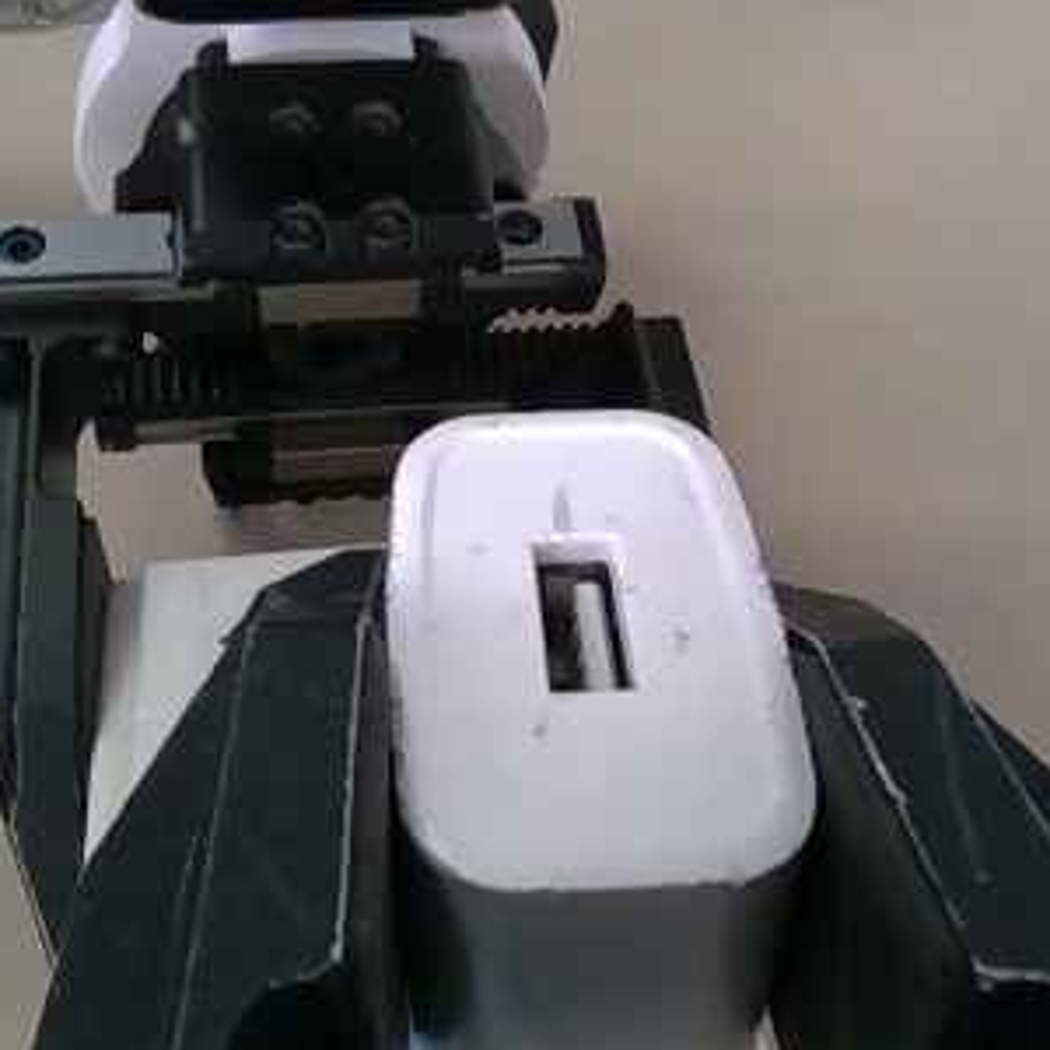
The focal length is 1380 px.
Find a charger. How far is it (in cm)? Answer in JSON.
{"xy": [579, 687], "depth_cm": 7.9}
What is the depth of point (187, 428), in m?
0.181
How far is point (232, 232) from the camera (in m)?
0.156
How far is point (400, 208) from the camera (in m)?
0.163
